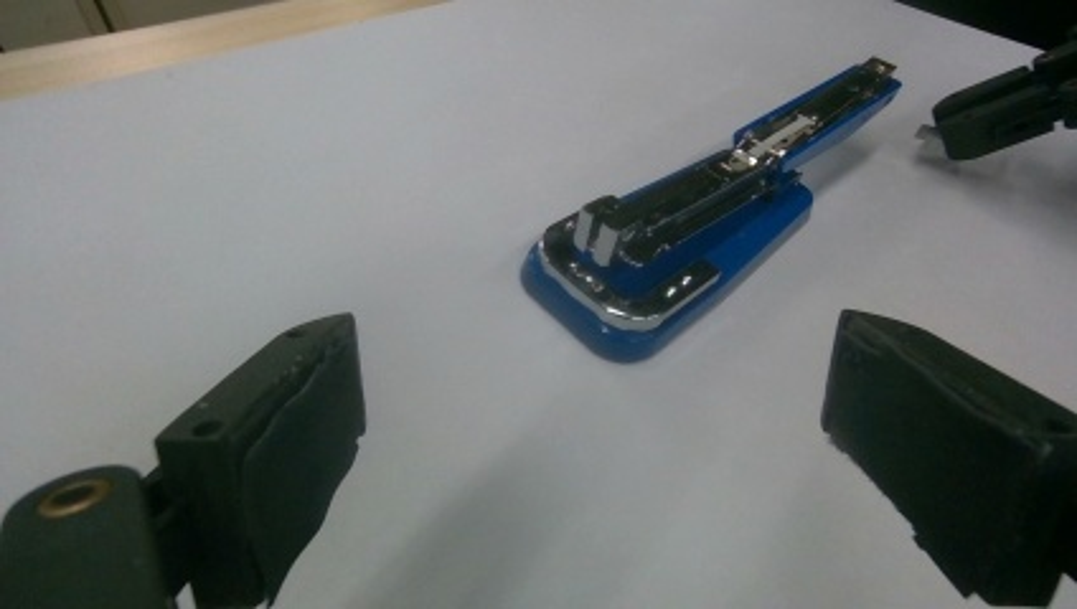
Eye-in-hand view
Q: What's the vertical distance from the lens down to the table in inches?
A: It's 5.6 inches up.
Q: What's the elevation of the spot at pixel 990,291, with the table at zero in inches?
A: Its height is 0.0 inches.
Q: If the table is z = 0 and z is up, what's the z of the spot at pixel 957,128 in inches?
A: It's 1.0 inches up.
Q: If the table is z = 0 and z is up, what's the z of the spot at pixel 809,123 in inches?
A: Its height is 1.2 inches.
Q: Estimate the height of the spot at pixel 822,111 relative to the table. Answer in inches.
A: It's 1.3 inches up.
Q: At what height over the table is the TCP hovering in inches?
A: The tips are 2.2 inches up.
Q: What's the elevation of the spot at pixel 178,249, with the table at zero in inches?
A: Its height is 0.0 inches.
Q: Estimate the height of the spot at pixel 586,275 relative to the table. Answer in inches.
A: It's 0.6 inches up.
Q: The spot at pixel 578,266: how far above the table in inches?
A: Its height is 0.6 inches.
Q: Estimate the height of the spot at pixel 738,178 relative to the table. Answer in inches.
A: Its height is 1.2 inches.
